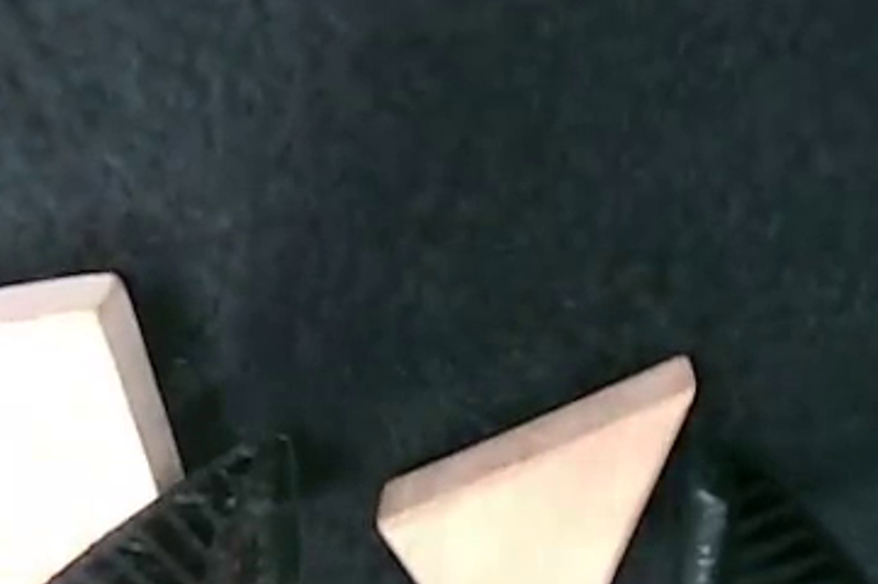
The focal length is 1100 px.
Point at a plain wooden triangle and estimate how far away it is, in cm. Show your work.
Position in the image: (509, 531)
Opposite edges: (421, 468), (619, 557)
Span in pixels = √((619 − 421)² + (557 − 468)²) = 217 px
True span ≈ 2.3 cm
Depth = focal length × true span / span in pixels = 1100 × 2.3 / 217 = 11.7 cm
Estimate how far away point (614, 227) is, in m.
0.103
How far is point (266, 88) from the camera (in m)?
0.098
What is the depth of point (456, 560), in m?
0.117
